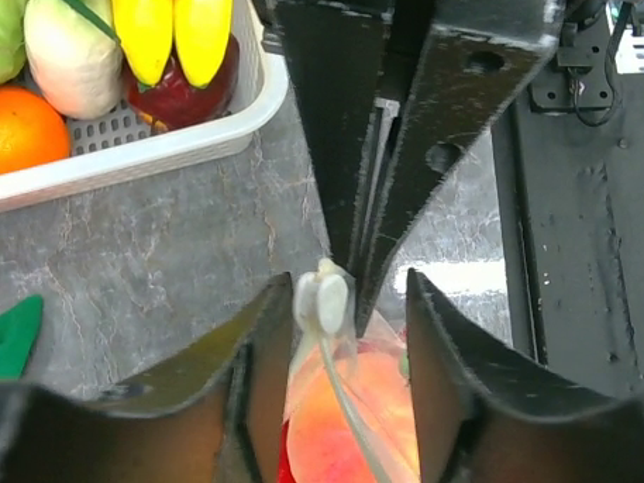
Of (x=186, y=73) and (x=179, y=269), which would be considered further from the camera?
(x=179, y=269)

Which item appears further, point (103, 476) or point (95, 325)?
point (95, 325)

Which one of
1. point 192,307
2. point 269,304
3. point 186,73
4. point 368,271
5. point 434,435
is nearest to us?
point 434,435

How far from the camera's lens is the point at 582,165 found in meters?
0.40

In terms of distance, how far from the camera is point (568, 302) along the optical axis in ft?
1.23

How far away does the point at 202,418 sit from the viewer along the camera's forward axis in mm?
67

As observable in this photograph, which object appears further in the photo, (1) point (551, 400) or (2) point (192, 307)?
(2) point (192, 307)

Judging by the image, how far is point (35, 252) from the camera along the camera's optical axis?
40.9cm

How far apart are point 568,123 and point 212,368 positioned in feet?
1.30

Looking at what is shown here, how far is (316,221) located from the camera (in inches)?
15.83

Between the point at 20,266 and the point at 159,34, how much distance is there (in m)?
0.20

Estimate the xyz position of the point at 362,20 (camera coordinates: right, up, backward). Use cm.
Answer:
(0.7, 3.8, -9.3)

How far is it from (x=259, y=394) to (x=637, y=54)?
45.1 centimetres

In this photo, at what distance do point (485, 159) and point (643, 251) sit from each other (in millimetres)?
129

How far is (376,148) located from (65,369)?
0.33m

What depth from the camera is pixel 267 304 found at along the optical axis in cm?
12.4

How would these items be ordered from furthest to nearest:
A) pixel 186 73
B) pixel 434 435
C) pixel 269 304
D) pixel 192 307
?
pixel 192 307, pixel 186 73, pixel 269 304, pixel 434 435

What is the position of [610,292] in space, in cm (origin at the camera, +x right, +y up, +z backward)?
(20.1, -3.5, -37.4)

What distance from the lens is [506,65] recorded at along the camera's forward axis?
0.315ft

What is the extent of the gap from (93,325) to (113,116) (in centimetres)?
15.6

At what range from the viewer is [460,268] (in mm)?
387

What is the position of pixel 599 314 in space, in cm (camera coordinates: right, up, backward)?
(19.1, -5.1, -37.1)

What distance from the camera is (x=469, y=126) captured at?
116mm
